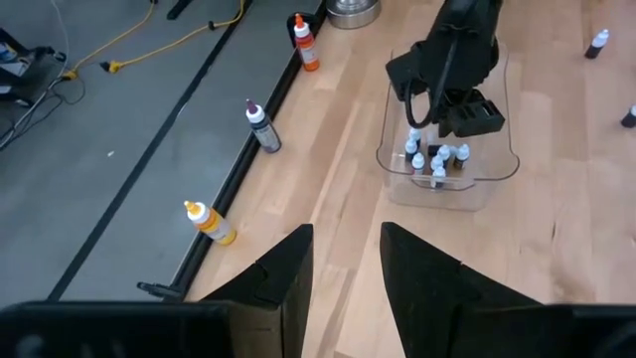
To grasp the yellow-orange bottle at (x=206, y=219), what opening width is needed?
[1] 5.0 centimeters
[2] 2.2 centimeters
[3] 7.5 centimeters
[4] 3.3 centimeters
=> [4] 3.3 centimeters
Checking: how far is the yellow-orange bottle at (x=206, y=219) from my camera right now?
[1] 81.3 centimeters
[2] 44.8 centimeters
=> [2] 44.8 centimeters
